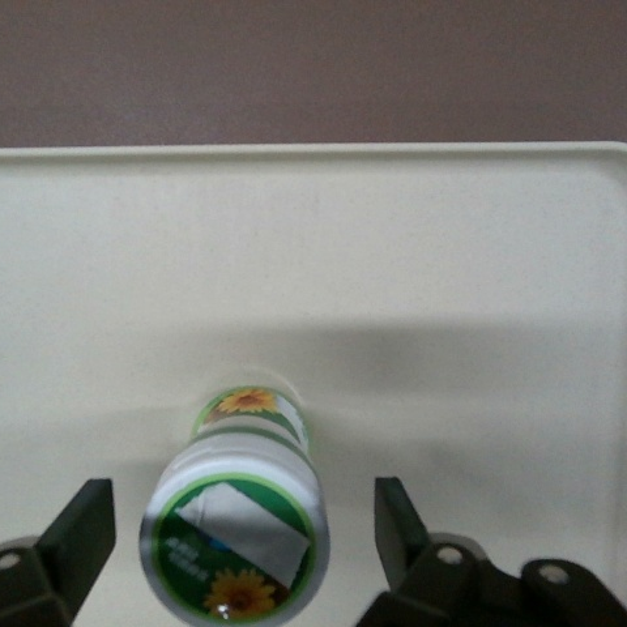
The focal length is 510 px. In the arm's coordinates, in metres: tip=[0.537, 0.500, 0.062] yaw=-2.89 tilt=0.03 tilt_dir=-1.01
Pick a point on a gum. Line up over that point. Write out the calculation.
Gum: pixel (237, 524)
Where the gripper would land: (246, 487)
Gap right in the picture ~ -0.001 m
Gap up in the picture ~ -0.002 m
Picture right, in the arm's axes = (cos(yaw), sin(yaw)) = (cos(-2.89), sin(-2.89)) = (-0.969, -0.249)
Picture up, in the arm's axes = (-sin(yaw), cos(yaw)) = (0.249, -0.969)
Move = gap right * picture right + gap up * picture up = -0.001 * (-0.969, -0.249) + (-0.002) * (0.249, -0.969) = (0.000, 0.002) m
Target = tip + move = (0.537, 0.500) + (0.000, 0.002) = (0.537, 0.502) m
Length of the move = sqrt(0.000**2 + 0.002**2) = 0.002 m
Lined up before moving (within 0.02 m)? 0.002 < 0.02, so yes
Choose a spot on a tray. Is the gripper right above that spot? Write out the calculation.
Tray: pixel (11, 261)
Where the gripper would land: (246, 487)
Gap right in the picture ~ -0.106 m
Gap up in the picture ~ 0.072 m
Picture right, in the arm's axes = (cos(yaw), sin(yaw)) = (cos(-2.89), sin(-2.89)) = (-0.969, -0.249)
Picture up, in the arm's axes = (-sin(yaw), cos(yaw)) = (0.249, -0.969)
Move = gap right * picture right + gap up * picture up = -0.106 * (-0.969, -0.249) + 0.072 * (0.249, -0.969) = (0.121, -0.043) m
Target = tip + move = (0.537, 0.500) + (0.121, -0.043) = (0.658, 0.457) m
Length of the move = sqrt(0.121**2 + (-0.043)**2) = 0.128 m
Lined up (within 0.02 m)? 0.128 >= 0.02, so no
